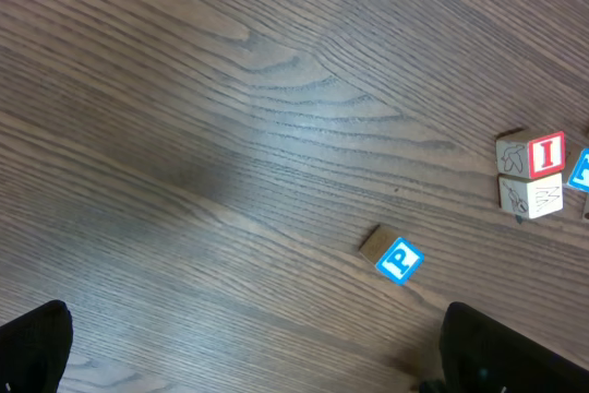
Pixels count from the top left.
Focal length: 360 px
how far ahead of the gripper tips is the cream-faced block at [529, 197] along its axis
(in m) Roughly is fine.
0.18 m.
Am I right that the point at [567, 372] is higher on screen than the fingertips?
No.
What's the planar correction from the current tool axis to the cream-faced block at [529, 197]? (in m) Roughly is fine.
Right by 0.22 m and down by 0.05 m.
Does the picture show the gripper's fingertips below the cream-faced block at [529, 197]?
Yes.
